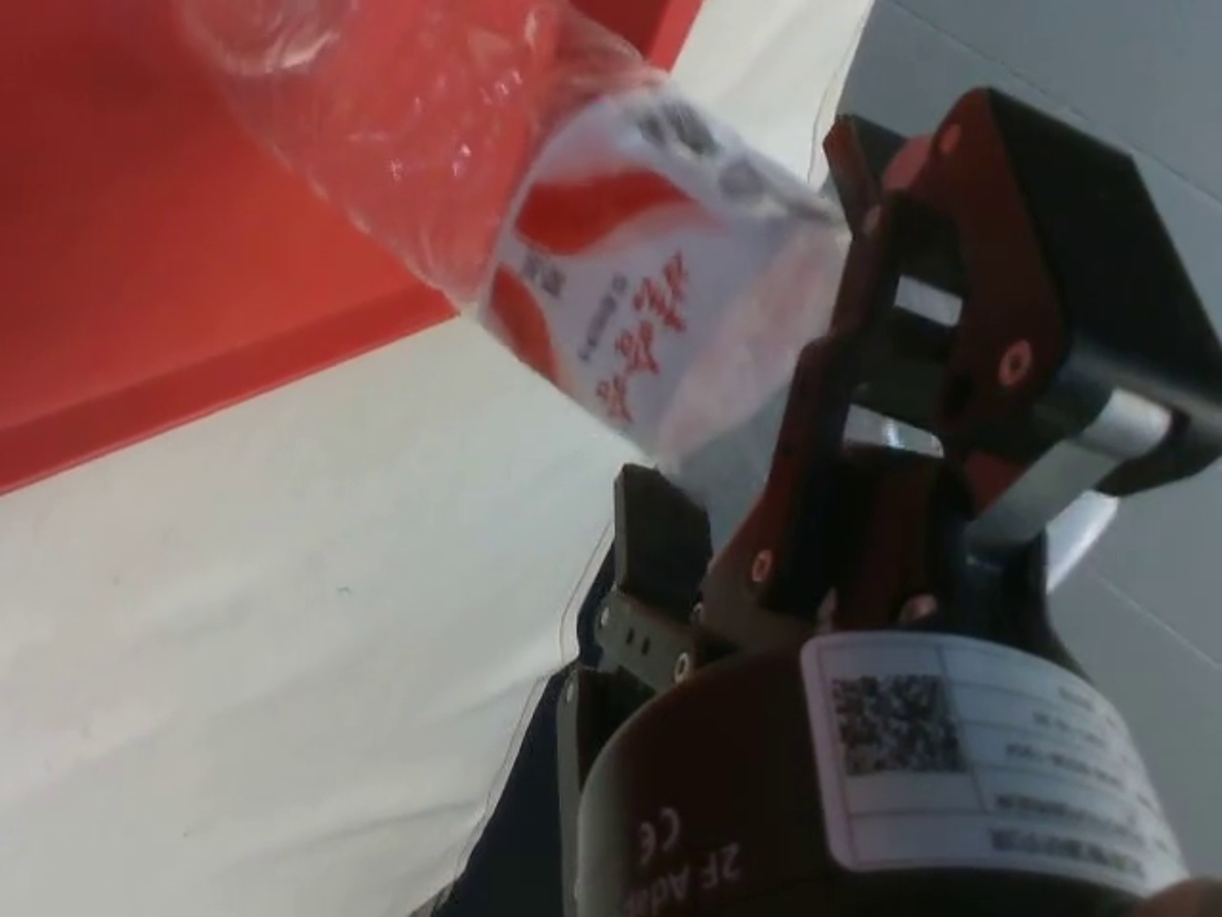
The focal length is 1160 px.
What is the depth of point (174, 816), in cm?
55.8
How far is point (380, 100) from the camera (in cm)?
24.2
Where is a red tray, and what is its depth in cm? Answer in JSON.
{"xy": [180, 281], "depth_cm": 32.7}
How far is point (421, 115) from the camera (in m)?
0.237
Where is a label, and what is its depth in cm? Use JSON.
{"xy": [646, 224], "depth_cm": 21.3}
